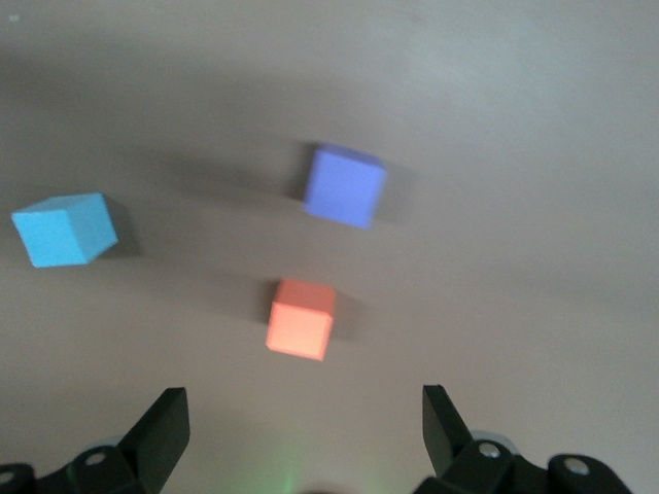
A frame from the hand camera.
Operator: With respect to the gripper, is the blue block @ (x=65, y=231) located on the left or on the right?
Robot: The answer is left.
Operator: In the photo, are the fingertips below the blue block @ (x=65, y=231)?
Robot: Yes.
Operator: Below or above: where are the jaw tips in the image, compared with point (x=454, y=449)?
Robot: In the image, the jaw tips are above point (x=454, y=449).
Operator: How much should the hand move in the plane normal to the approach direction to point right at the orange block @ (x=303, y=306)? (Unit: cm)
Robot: Go 1.8 centimeters to the left and 3.3 centimeters down.
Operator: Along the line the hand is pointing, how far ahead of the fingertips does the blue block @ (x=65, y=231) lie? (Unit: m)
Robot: Estimated 0.245 meters.
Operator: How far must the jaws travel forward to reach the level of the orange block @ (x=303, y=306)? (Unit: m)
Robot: Around 0.266 meters forward.
